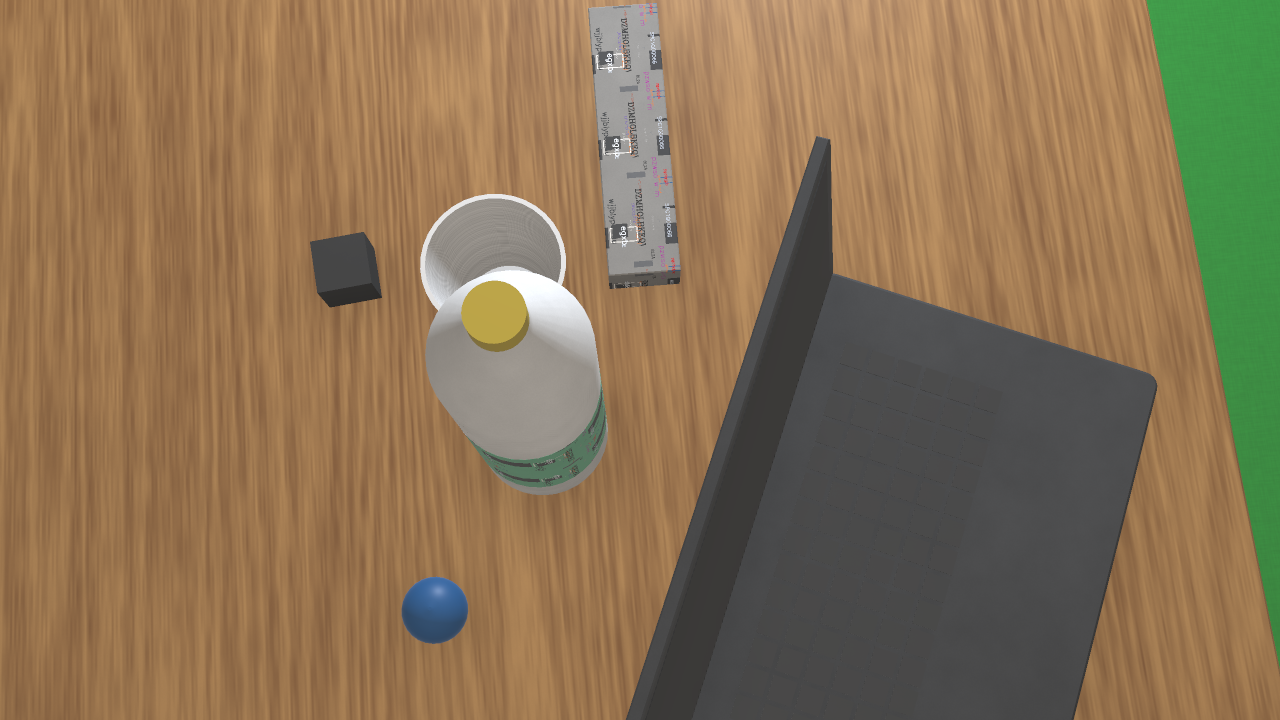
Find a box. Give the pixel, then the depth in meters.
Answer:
(634, 147), 0.924 meters

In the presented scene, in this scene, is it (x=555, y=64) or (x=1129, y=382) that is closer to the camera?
(x=1129, y=382)

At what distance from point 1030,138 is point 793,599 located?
37.5 cm

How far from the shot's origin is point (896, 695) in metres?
0.859

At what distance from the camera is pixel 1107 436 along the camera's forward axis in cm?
89.8

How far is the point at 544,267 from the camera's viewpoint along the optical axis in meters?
0.906

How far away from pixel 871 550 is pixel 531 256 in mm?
302

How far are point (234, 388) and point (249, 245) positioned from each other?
104 millimetres

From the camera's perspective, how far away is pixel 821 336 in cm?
91.4

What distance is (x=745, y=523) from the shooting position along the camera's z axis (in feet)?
2.740

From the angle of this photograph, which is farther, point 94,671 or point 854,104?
point 854,104

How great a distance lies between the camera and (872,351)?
2.988 feet

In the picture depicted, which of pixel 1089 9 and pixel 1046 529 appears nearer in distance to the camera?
pixel 1046 529

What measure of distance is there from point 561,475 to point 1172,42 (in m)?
1.261

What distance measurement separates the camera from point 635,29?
0.944m

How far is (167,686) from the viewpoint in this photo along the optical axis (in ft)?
2.868

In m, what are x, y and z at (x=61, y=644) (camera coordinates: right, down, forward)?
(-0.383, 0.188, 0.880)

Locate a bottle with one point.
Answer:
(521, 379)

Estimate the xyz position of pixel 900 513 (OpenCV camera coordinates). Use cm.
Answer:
(17.3, 10.2, 88.5)
